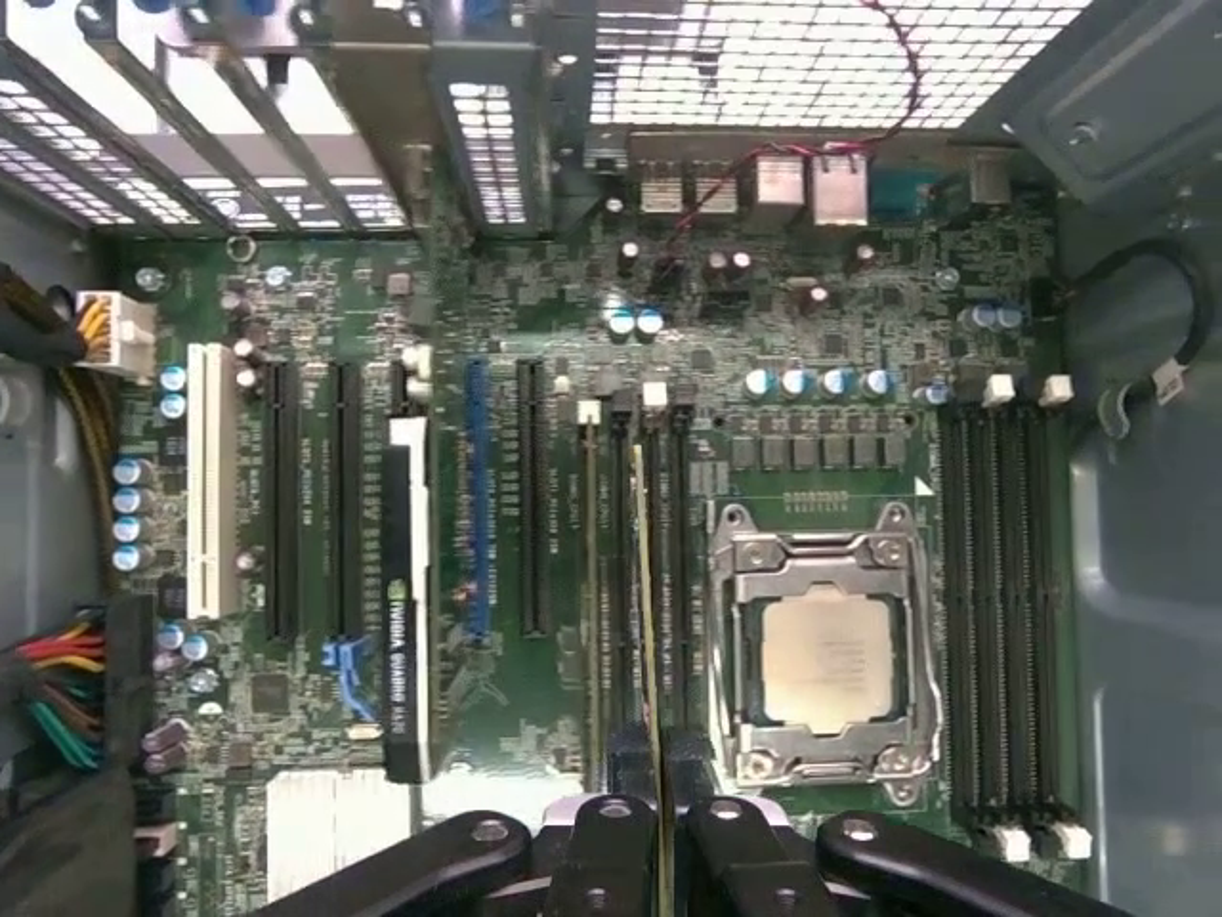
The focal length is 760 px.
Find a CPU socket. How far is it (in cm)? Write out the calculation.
Position in the image: (821, 654)
Edges: (822, 532), (825, 785)
Span in pixels = √((825 − 822)² + (785 − 532)²) = 253 px
Real span ≈ 8.3 cm
Depth = focal length × real span ÷ span in pixels = 760 × 8.3 ÷ 253 = 24.9 cm
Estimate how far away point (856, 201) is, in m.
0.23
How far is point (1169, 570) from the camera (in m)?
0.23
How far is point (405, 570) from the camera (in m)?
0.18
